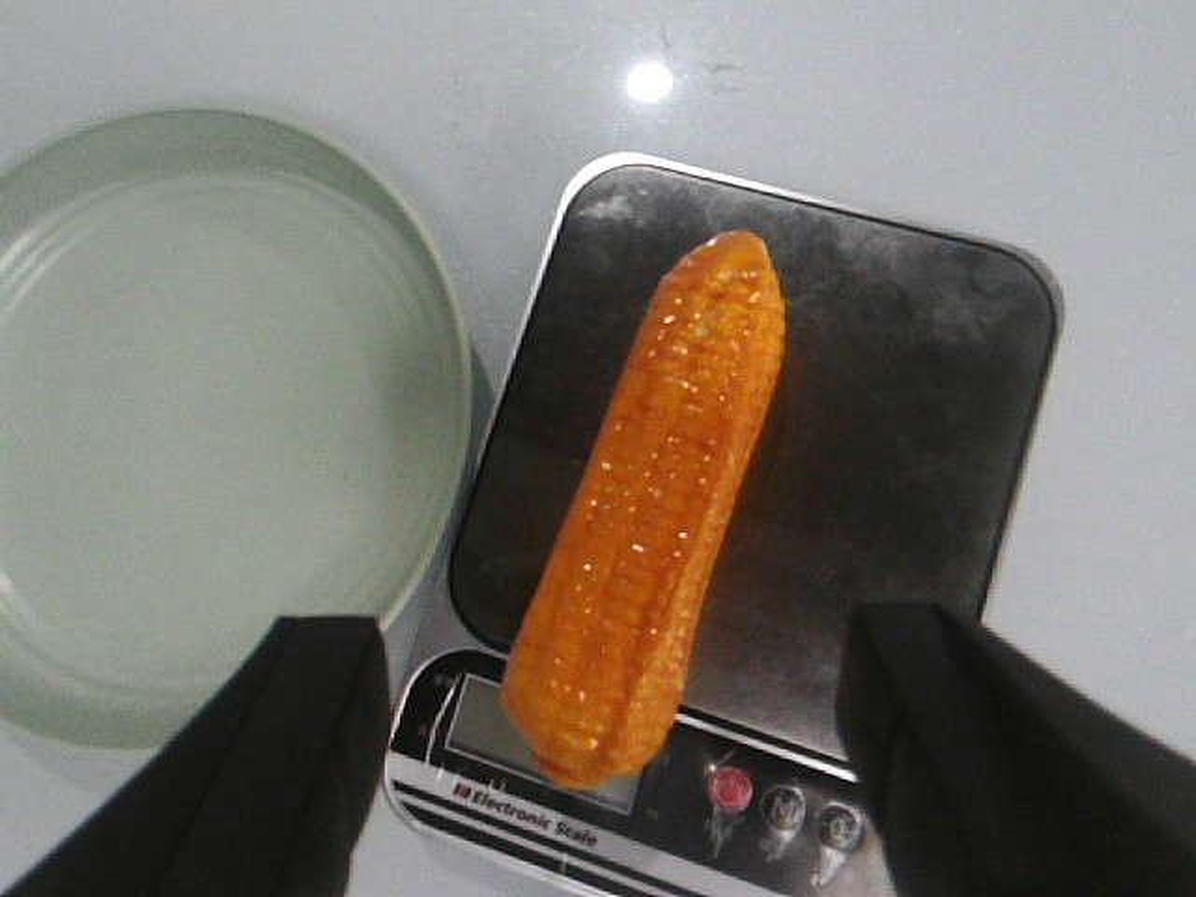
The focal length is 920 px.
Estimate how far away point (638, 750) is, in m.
0.21
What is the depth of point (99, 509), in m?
0.29
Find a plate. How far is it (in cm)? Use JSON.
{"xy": [234, 350], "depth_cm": 30.0}
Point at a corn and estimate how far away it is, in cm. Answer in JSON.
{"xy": [600, 654], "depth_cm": 20.5}
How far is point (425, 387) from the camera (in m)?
0.28
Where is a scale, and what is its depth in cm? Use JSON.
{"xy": [882, 477], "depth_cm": 24.4}
